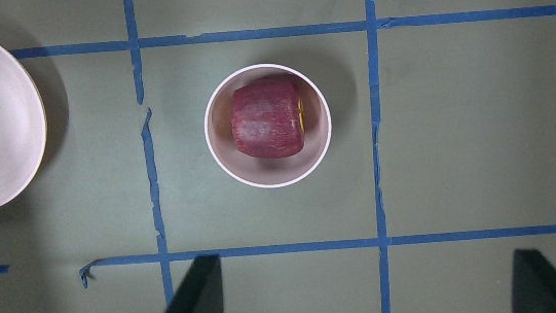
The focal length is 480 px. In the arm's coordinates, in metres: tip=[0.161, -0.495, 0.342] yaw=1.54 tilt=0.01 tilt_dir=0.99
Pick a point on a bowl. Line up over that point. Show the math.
Bowl: pixel (259, 172)
Spot straight below the gripper: (341, 111)
Error right in the image ≈ -0.083 m
Error up in the image ≈ -0.055 m
Image right, in the arm's axes = (cos(yaw), sin(yaw)) = (cos(1.54), sin(1.54)) = (0.031, 1.000)
Image up, in the arm's axes = (-sin(yaw), cos(yaw)) = (-1.000, 0.031)
Move = error right × image right + error up × image up = -0.083 × (0.031, 1.000) + (-0.055) × (-1.000, 0.031) = (0.052, -0.085) m
Goal = tip + move = (0.161, -0.495) + (0.052, -0.085) = (0.213, -0.580) m
Distance to move = √(0.052² + (-0.085)²) = 0.100 m
Already lined up (within 0.02 m)? 0.100 ≥ 0.02, so no
